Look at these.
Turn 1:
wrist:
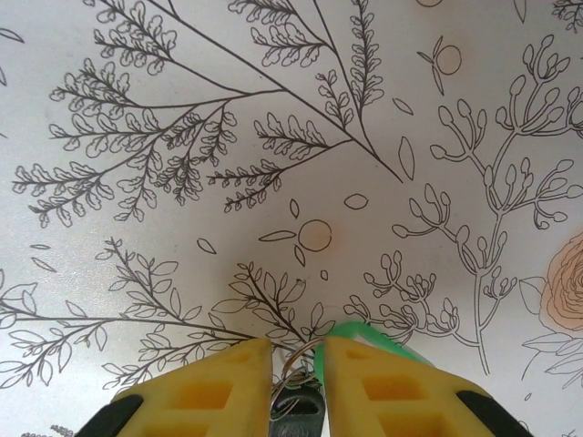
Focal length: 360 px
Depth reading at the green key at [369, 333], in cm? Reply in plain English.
Maybe 10.5 cm.
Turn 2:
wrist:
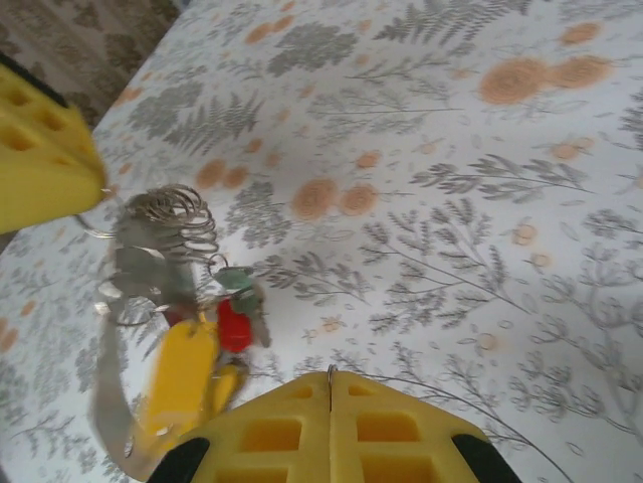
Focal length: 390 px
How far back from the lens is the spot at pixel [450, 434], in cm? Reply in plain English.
Roughly 6.4 cm.
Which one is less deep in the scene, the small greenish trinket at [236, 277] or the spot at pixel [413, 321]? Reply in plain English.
The closer one is the spot at pixel [413, 321].
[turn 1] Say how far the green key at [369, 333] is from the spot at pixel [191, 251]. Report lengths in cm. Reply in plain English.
Roughly 5.6 cm.
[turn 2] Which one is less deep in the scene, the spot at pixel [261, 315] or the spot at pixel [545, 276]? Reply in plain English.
The spot at pixel [545, 276], by the look of it.
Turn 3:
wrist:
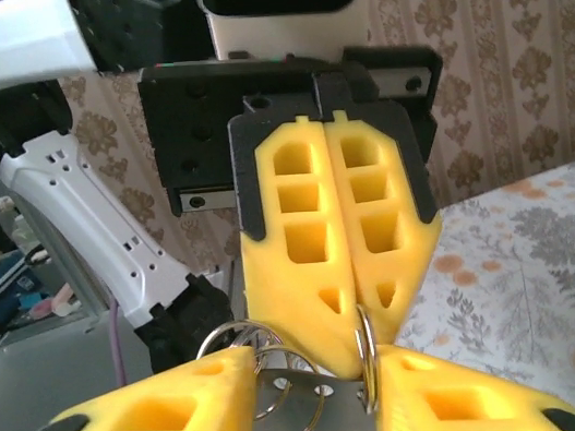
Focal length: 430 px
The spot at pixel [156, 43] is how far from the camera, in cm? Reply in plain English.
Around 20.5 cm.
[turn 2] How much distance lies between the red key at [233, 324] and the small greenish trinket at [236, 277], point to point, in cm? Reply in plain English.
I'd say 4.4 cm.
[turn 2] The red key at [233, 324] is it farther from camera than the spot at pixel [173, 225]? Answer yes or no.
yes
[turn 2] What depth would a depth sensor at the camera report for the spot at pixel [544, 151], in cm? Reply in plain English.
Depth: 24.9 cm.
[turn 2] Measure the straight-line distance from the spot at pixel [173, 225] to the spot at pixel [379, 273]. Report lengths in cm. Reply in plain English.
Around 13.2 cm, point to point.
